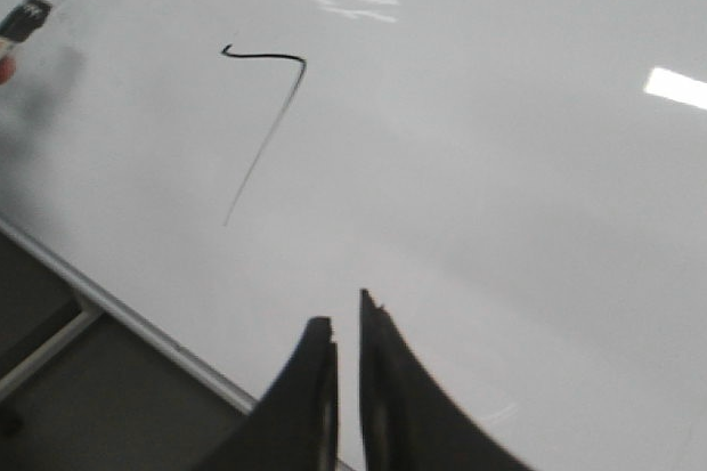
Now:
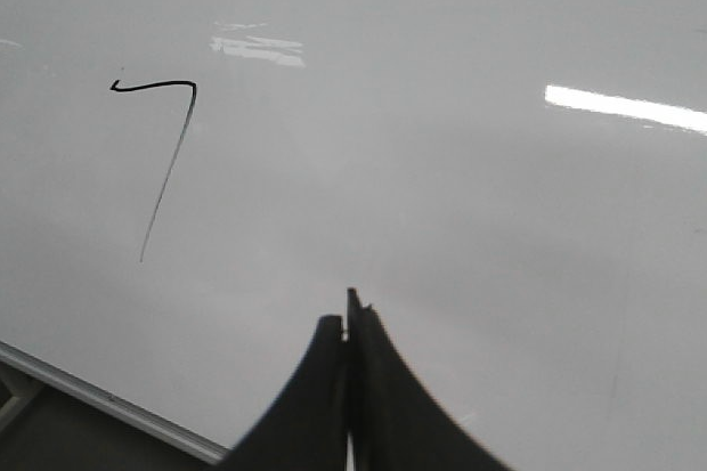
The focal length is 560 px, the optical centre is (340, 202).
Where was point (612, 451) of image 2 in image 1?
out of view
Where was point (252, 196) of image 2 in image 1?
[344, 185]
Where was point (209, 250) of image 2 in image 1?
[292, 229]
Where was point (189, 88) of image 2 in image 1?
[298, 64]
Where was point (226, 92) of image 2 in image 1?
[335, 76]
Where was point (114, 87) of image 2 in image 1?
[225, 51]
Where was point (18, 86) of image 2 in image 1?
[132, 33]
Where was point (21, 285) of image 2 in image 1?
[109, 224]
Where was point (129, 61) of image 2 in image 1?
[243, 26]
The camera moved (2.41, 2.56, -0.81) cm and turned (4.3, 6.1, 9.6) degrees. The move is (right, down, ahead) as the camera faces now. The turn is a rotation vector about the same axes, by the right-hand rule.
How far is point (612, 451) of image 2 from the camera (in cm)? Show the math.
Match in image 1: out of view, so can't triangulate
Estimated depth: about 32.0 cm
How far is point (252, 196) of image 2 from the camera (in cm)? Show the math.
Match in image 1: (344, 185)
Lens distortion: small
With the camera's turn undone = (344, 185) rotated by (-4.3, -6.1, -9.6) degrees = (285, 231)
Shift in y = 231 - 196 = 35 px
Pixels from centre = 231 - 202 = 29 px
Depth = (focal length * move down - pixels from centre * move ahead) / shift = (560 * 2.56 - 29 * (-0.81)) / 35 = (1433.6 - (-23.49)) / 35 = 1457.09 / 35 = 41.6 cm
